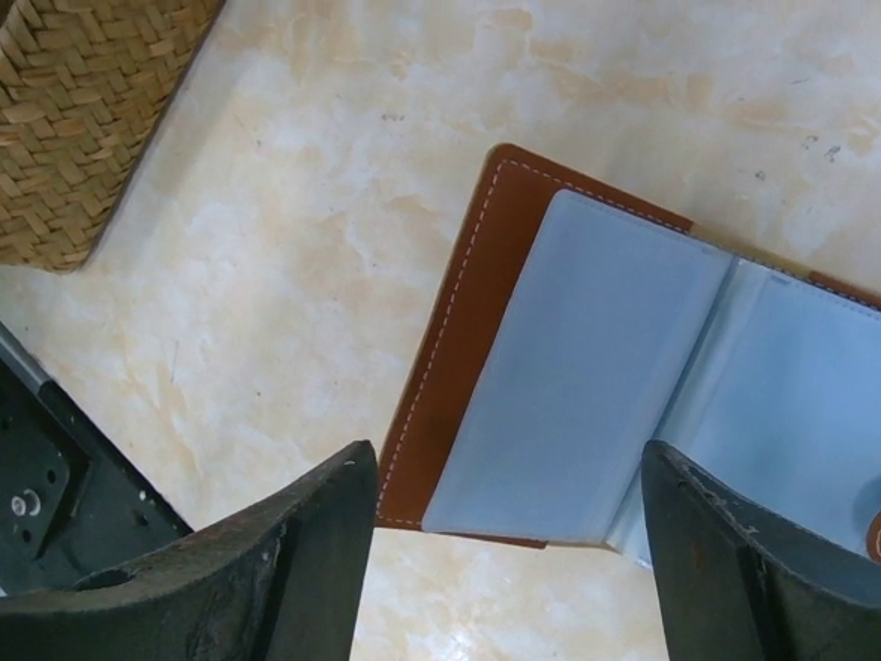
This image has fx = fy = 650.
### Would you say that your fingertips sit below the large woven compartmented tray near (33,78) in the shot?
yes

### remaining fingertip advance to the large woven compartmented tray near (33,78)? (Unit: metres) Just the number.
0.136

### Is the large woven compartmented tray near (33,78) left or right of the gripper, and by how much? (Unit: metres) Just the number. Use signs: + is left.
0.165

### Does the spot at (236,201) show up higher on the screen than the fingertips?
yes

